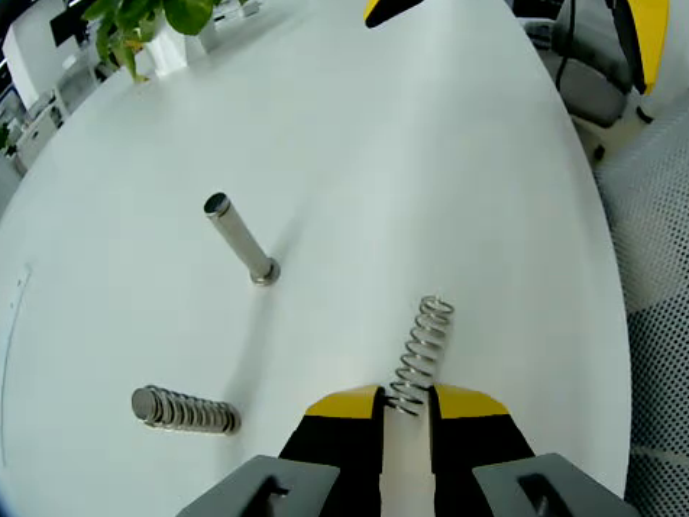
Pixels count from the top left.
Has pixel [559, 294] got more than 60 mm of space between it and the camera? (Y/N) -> Y
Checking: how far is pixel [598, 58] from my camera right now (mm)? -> 818
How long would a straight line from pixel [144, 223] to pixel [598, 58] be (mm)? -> 1692
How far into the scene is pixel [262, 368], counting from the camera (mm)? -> 138
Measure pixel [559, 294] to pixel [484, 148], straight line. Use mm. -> 116
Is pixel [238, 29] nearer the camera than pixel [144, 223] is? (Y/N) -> N
